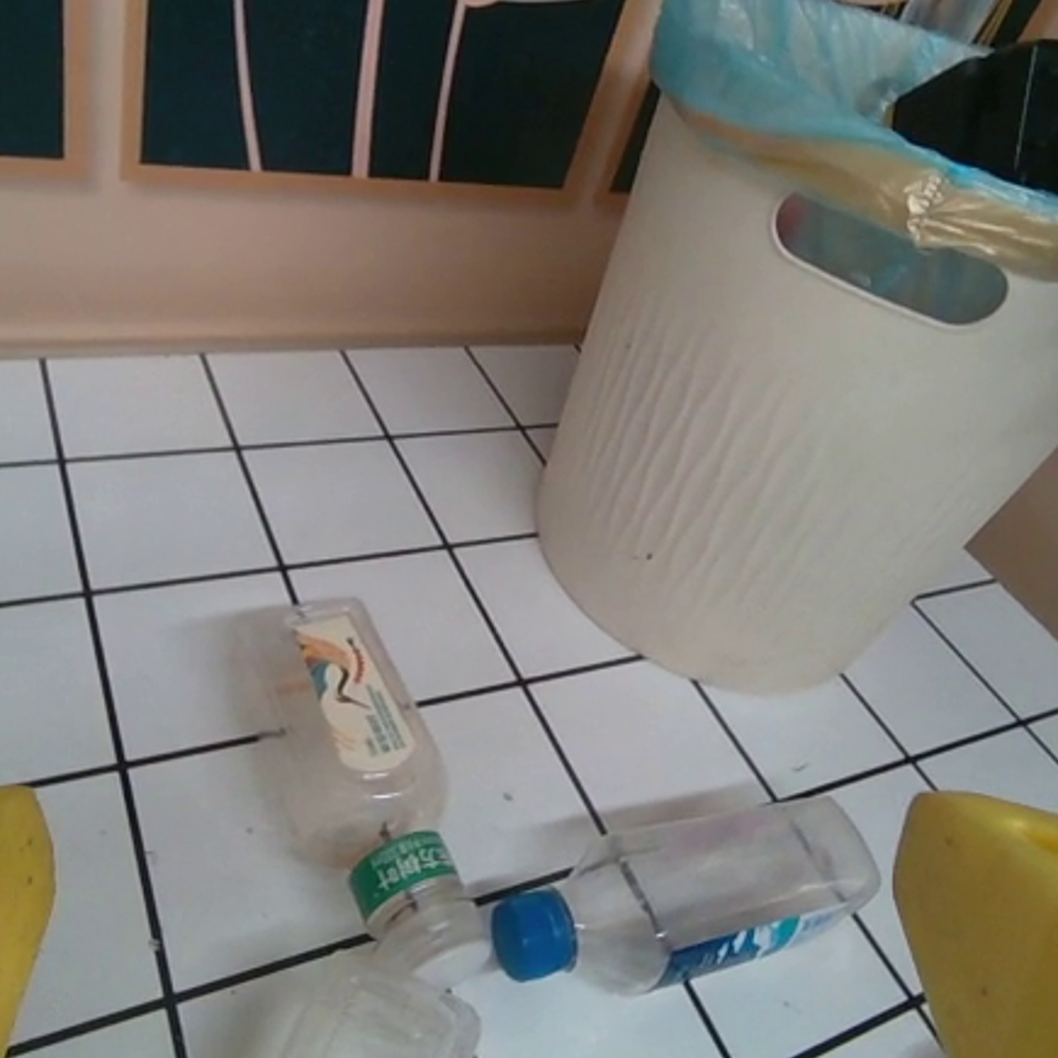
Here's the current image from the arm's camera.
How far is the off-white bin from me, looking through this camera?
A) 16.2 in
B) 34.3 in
A) 16.2 in
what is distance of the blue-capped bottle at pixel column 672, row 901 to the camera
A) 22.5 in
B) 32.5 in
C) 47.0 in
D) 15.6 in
D) 15.6 in
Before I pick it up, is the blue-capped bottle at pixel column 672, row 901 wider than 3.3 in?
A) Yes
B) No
B) No
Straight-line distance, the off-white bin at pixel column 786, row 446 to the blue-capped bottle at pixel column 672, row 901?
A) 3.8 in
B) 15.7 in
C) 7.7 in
C) 7.7 in
